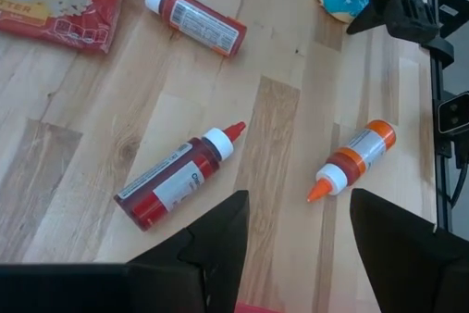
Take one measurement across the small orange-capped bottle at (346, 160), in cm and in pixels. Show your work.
Actual size ≈ 3.3 cm
Edge pixels: (337, 150), (360, 175)
Apparent size = √((360 − 337)² + (175 − 150)²) = 34 px
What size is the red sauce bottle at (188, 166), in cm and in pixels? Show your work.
Actual size ≈ 12.0 cm
Edge pixels: (128, 214), (244, 123)
Apparent size = √((244 − 128)² + (214 − 123)²) = 147 px
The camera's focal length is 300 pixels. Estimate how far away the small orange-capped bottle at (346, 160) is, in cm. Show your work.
Depth = focal length × actual size / apparent size = 300 × 3.3 / 34 = 29.1 cm
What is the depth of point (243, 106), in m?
0.302
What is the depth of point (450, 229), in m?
0.342
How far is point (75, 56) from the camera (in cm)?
26.2
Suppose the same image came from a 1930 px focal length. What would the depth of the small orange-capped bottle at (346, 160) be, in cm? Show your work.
Depth = focal length × actual size / apparent size = 1930 × 3.3 / 34 = 187.3 cm
